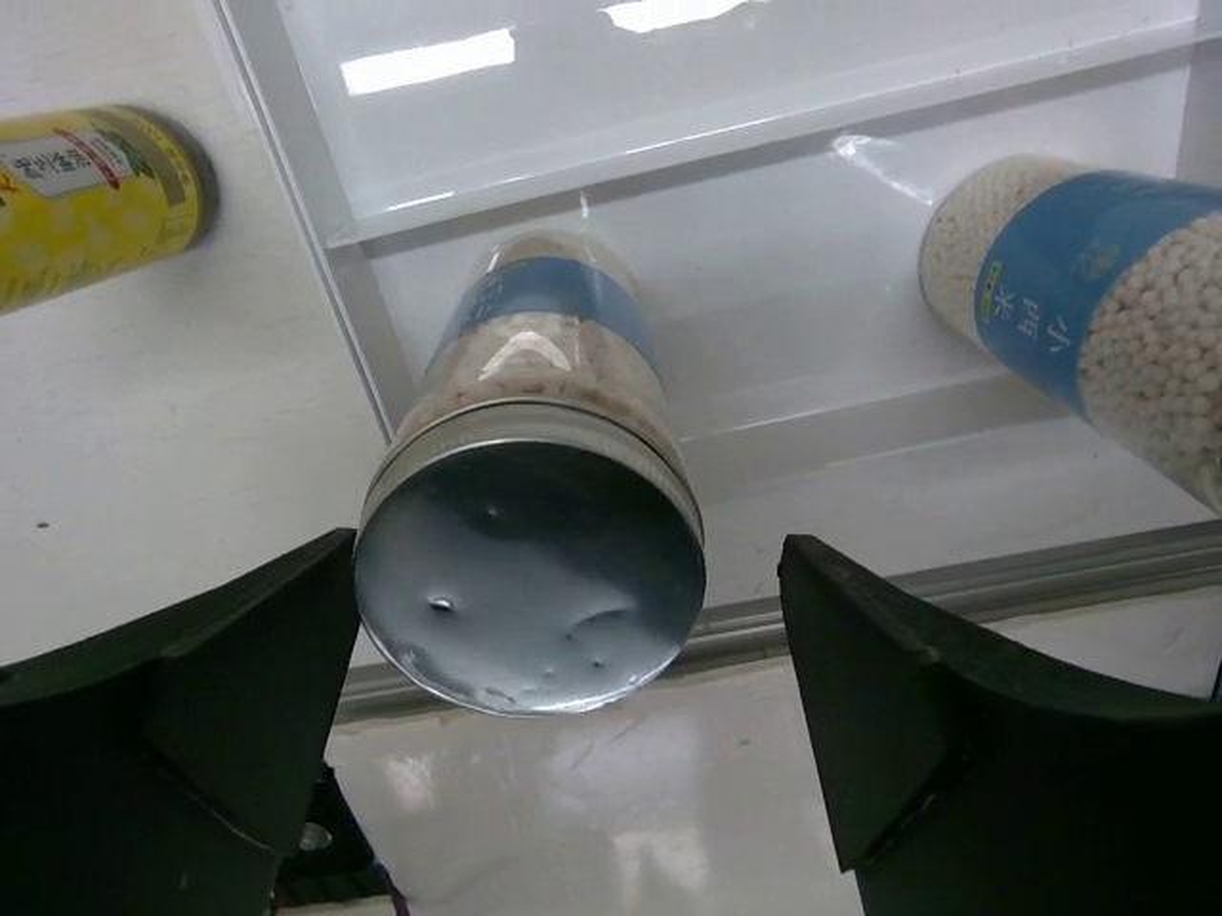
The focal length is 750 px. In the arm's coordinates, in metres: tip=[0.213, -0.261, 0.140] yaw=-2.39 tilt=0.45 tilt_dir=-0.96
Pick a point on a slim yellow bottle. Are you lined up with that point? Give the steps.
Slim yellow bottle: at (107, 189)
Where the gripper would land: (569, 549)
Error right in the image ≈ -0.113 m
Error up in the image ≈ 0.062 m
Image right, in the arm's axes = (cos(yaw), sin(yaw)) = (cos(-2.39), sin(-2.39)) = (-0.731, -0.683)
Image up, in the arm's axes = (-sin(yaw), cos(yaw)) = (0.683, -0.731)
Move = error right · image right + error up · image up = -0.113 · (-0.731, -0.683) + 0.062 · (0.683, -0.731) = (0.125, 0.032) m
Goal = tip + move = (0.213, -0.261) + (0.125, 0.032) = (0.338, -0.229) m
Length of the move = √(0.125² + 0.032²) = 0.129 m
Lined up (within 0.02 m)? 0.129 ≥ 0.02, so no
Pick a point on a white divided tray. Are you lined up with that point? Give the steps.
White divided tray: at (766, 151)
Where the gripper would land: (569, 549)
Error right in the image ≈ 0.065 m
Error up in the image ≈ 0.068 m
Image right, in the arm's axes = (cos(yaw), sin(yaw)) = (cos(-2.39), sin(-2.39)) = (-0.731, -0.683)
Image up, in the arm's axes = (-sin(yaw), cos(yaw)) = (0.683, -0.731)
Move = error right · image right + error up · image up = 0.065 · (-0.731, -0.683) + 0.068 · (0.683, -0.731) = (-0.001, -0.094) m
Goal = tip + move = (0.213, -0.261) + (-0.001, -0.094) = (0.212, -0.355) m
Length of the move = √((-0.001)² + (-0.094)²) = 0.094 m
Lined up (within 0.02 m)? 0.094 ≥ 0.02, so no
